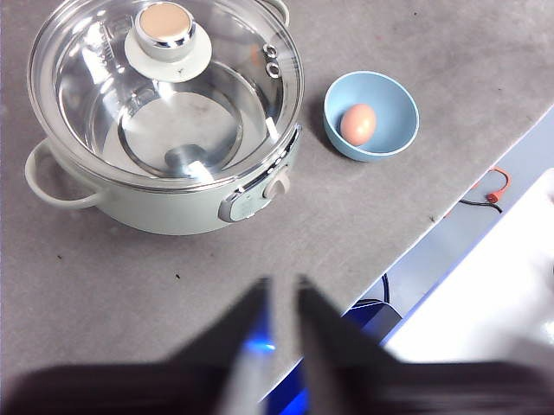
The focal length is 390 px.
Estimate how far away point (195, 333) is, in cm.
41.2
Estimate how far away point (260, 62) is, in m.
0.420
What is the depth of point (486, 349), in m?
0.483
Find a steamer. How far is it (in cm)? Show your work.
Pixel: (173, 208)
Opposite edges: (36, 117), (297, 117)
Apparent size = 297 - 36 = 261 px
True size ≈ 22.1 cm
Distance = focal length × true size / apparent size = 390 × 22.1 / 261 = 33.0 cm
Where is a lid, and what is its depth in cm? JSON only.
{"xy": [86, 79], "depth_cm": 37.9}
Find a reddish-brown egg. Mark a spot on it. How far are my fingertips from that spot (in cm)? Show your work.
Where the fingertips would meet: pixel (283, 287), depth ≈ 13.3 cm
Reddish-brown egg: pixel (358, 123), depth ≈ 48.4 cm
Forward = object depth - fingertip depth = 48.4 - 13.3 = 35.1 cm
Right of the fingertips ≈ 9.3 cm
Down from the fingertips ≈ -13.2 cm
Total distance = √(forward² + right² + down²) = √(35.1² + 9.3² + (-13.2)²) = 38.6 cm
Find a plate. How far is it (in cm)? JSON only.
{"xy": [393, 95], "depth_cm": 50.2}
